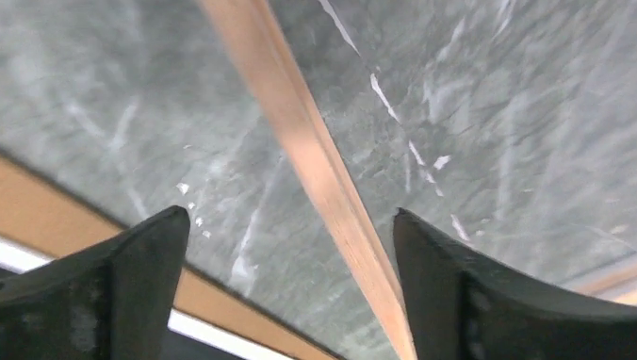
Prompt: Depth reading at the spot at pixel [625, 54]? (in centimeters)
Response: Approx. 19.3 cm.

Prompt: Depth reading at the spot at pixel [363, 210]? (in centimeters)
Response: Approx. 21.8 cm.

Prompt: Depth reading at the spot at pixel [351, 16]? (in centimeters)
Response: Approx. 16.2 cm.

